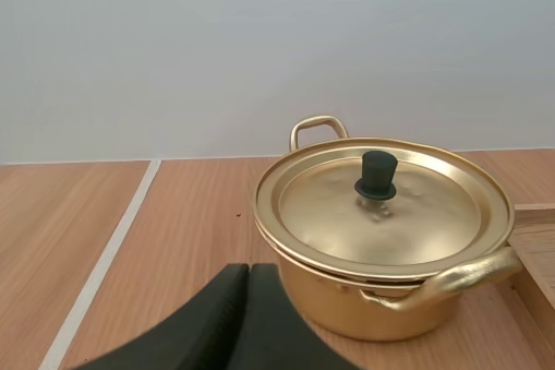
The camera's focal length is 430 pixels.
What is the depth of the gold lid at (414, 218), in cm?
28.4
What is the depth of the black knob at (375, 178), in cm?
27.8
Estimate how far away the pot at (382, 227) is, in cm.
26.0
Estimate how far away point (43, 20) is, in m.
0.411
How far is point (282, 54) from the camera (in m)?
0.436
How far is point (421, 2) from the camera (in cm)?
41.3
